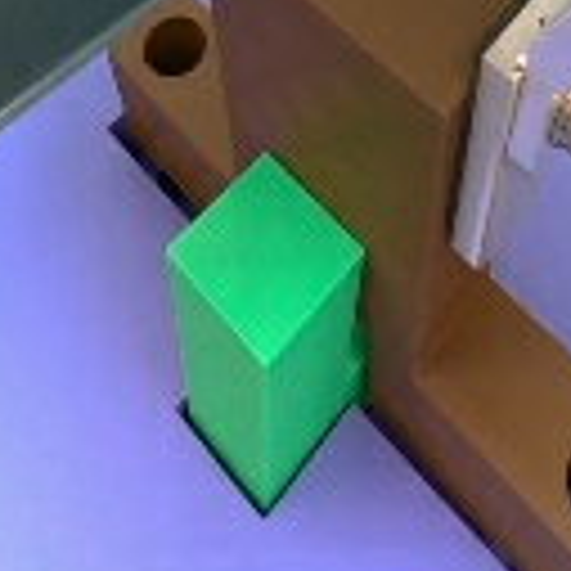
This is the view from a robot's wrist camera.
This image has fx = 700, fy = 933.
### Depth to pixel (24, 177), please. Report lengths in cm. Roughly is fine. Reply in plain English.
Maybe 22 cm.

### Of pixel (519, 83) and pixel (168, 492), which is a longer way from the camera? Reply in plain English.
Probably pixel (168, 492).

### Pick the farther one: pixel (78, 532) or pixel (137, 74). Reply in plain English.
Pixel (137, 74), by depth.

